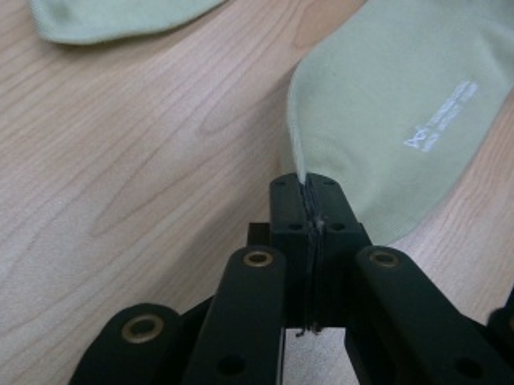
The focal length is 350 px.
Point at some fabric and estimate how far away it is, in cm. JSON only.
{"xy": [76, 21], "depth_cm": 13.4}
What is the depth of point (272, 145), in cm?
13.1
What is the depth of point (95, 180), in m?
0.115
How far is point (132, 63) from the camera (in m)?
0.133
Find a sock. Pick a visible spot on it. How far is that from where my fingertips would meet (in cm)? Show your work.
Where the fingertips would meet: pixel (300, 212), depth: about 11.2 cm
Sock: pixel (403, 82), depth: about 13.2 cm
Forward = object depth - fingertip depth = 13.2 - 11.2 = 2.0 cm
Right of the fingertips: about 4.2 cm
Down from the fingertips: about -4.8 cm
Distance = sqrt(forward^2 + right^2 + down^2) = sqrt(2.0^2 + 4.2^2 + (-4.8)^2) = 6.7 cm
